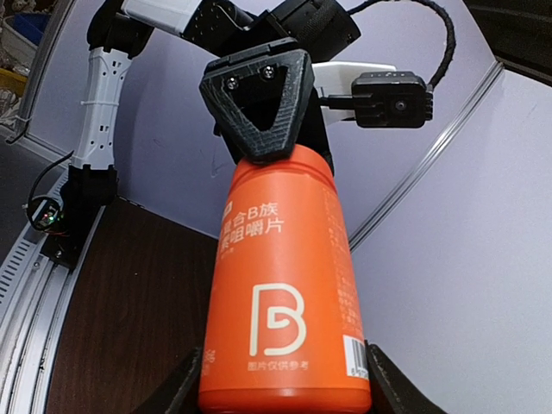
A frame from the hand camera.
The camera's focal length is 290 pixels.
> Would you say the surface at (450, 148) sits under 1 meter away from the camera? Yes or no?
Yes
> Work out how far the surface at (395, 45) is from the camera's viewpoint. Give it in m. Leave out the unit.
0.621
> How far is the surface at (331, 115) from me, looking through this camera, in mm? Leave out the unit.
209
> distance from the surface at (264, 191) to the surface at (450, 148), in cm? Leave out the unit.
90.4
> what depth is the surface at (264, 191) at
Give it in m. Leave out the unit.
0.104
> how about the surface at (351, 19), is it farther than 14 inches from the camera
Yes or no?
No
